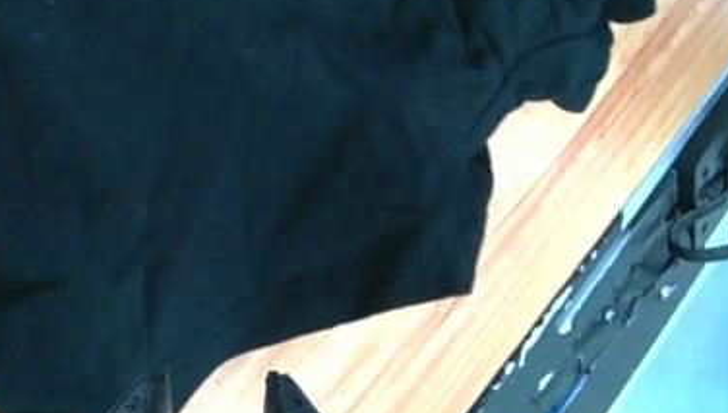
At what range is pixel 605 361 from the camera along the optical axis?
1.466ft

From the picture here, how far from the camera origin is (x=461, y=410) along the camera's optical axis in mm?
345

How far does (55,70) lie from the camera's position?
0.156 metres

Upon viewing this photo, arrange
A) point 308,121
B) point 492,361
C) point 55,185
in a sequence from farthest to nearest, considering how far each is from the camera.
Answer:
point 492,361, point 308,121, point 55,185

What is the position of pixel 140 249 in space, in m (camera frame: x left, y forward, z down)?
(0.051, 0.186, 0.010)

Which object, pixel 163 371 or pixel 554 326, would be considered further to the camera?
pixel 554 326

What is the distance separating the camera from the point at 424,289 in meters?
0.220

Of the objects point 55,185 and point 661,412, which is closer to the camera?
point 55,185

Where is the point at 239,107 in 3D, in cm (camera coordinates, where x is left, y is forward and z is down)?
(3.0, 19.7, -2.3)

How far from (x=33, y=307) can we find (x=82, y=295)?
1.3 centimetres

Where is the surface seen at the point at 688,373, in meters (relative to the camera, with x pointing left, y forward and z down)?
(-0.206, 0.573, 0.109)

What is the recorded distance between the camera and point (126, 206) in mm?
179

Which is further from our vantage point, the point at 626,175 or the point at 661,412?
the point at 661,412

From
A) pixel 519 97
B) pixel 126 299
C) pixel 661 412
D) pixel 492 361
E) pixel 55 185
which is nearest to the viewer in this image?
pixel 55 185

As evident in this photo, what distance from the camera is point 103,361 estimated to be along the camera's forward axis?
18.3 cm

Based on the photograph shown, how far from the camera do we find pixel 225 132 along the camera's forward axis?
0.642 ft

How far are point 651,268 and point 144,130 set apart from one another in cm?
34.7

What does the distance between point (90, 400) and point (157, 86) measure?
0.072m

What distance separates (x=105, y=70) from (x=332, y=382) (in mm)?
139

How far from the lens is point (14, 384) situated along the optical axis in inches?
6.41

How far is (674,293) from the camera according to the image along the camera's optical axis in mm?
494

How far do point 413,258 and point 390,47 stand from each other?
0.187 ft

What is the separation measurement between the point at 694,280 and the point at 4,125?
44.9cm
